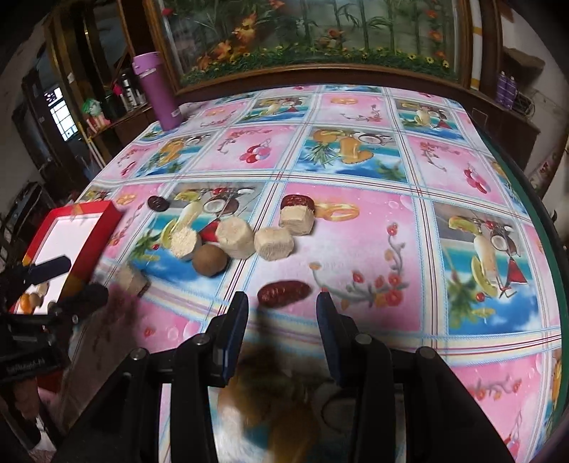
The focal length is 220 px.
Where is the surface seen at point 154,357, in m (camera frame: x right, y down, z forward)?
(-0.048, 0.044, 0.064)

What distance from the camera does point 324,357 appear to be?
4.48 inches

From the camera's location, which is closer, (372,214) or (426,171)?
(372,214)

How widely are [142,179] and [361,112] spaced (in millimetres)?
383

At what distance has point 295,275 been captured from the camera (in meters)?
0.151

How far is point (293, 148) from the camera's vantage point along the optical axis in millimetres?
257

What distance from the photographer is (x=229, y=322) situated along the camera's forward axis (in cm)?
8.8

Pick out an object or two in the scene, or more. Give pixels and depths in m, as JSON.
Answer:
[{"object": "dark red date", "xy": [274, 292], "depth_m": 0.131}, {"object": "round brown fruit", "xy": [210, 262], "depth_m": 0.149}]

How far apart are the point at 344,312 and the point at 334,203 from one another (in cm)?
9.8

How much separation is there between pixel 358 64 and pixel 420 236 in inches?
45.32

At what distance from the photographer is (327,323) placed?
0.092 metres

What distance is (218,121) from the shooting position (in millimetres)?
381

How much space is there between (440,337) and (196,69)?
62.84 inches

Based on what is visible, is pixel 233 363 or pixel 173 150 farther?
pixel 173 150

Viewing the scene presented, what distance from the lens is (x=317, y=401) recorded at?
3.86 inches

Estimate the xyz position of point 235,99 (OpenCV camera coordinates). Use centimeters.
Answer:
(-11.2, -34.5, 44.7)

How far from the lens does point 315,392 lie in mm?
102

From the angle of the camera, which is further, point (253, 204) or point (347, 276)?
point (253, 204)
